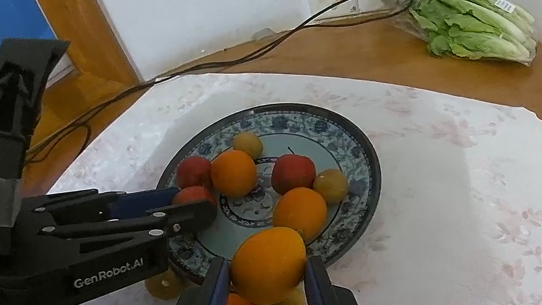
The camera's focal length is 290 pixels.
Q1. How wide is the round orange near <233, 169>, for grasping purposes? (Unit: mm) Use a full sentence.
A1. The real width of the round orange near <233, 169> is roughly 33 mm.

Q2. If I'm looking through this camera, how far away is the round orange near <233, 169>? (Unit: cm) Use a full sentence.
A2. The distance from the camera to the round orange near <233, 169> is 19.9 cm.

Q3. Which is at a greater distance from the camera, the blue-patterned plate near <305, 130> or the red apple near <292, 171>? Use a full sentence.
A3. Between the blue-patterned plate near <305, 130> and the red apple near <292, 171>, the one lying at greater depth is the blue-patterned plate.

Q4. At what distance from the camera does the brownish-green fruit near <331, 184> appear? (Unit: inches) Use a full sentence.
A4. In this image, the depth of the brownish-green fruit near <331, 184> is roughly 7.1 in.

